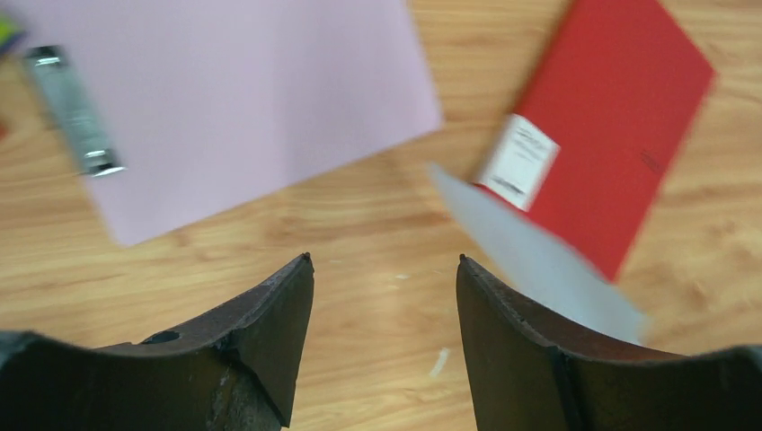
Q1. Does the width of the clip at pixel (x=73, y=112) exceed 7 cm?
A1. No.

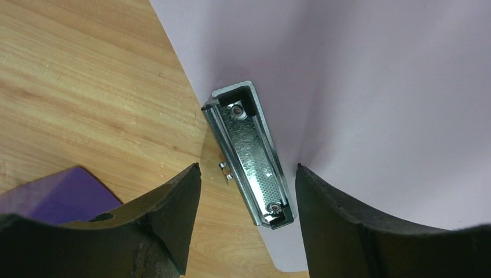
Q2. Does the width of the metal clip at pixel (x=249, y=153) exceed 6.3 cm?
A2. No.

